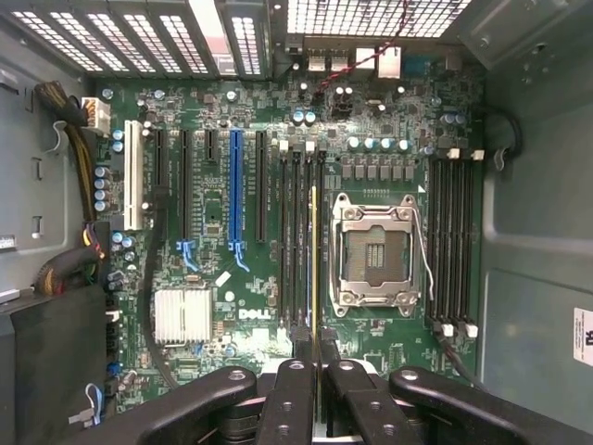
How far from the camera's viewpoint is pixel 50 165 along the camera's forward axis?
25.2cm

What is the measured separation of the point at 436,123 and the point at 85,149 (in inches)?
11.15

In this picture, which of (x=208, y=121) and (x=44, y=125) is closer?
(x=44, y=125)

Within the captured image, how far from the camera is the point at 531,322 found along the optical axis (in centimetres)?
25.1

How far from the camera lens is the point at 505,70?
25.8cm

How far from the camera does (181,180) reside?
298 mm

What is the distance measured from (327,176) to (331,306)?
0.357 feet

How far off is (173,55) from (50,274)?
16.9 centimetres

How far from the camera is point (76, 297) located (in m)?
0.242

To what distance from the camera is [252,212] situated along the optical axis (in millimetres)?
303

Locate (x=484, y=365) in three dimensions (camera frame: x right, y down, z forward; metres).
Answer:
(0.161, 0.118, 0.308)

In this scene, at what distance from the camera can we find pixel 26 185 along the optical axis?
0.229 metres

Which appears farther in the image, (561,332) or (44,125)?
(44,125)

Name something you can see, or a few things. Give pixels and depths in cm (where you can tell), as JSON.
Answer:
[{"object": "ram", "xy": [315, 269]}, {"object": "finned silver heat sink", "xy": [182, 314], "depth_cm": 29.7}, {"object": "green motherboard", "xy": [269, 306], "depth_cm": 30.6}]

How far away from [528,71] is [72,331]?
35.3 centimetres

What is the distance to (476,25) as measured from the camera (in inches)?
9.06

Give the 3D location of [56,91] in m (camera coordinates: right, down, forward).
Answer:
(-0.152, -0.086, 0.230)

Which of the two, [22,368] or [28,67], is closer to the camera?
[22,368]
